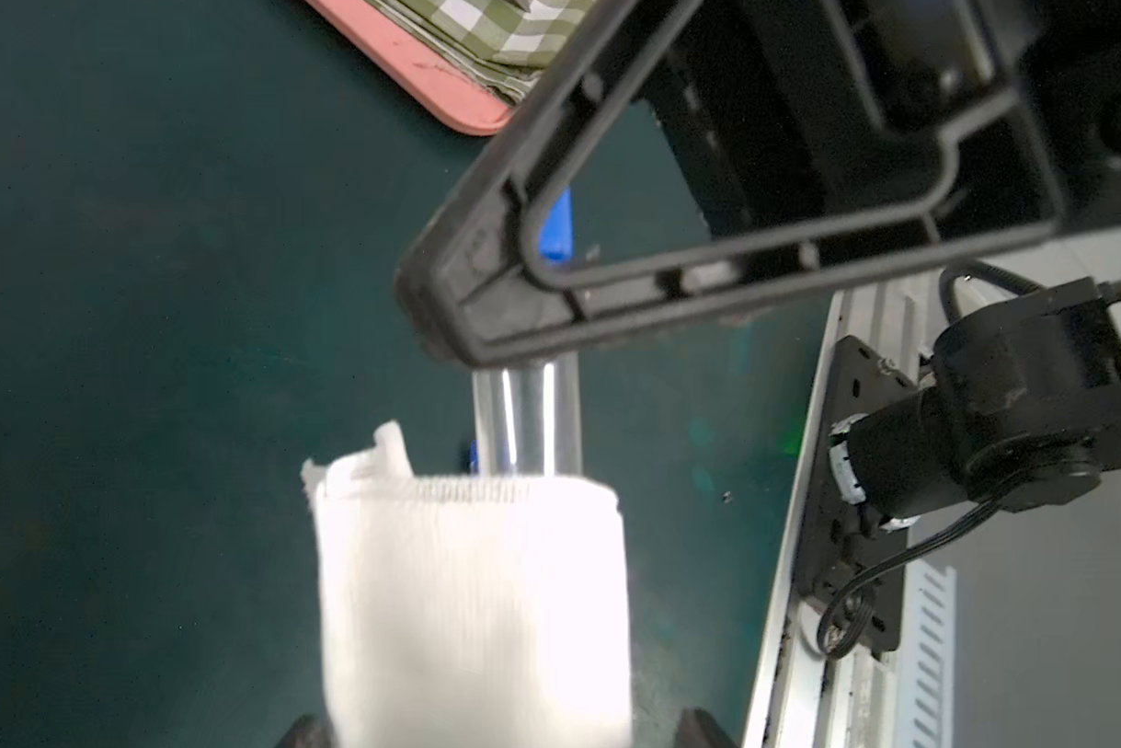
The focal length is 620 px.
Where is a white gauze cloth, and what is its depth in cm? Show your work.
Location: (477, 684)
Opposite edges: (327, 709), (630, 692)
Apparent size = sqrt((630 - 327)^2 + (709 - 692)^2) = 303 px
Real size: about 4.4 cm
Depth = focal length * real size / apparent size = 620 * 4.4 / 303 = 9.0 cm
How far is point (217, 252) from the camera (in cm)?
29.3
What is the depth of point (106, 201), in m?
0.28
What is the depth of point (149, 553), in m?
0.23
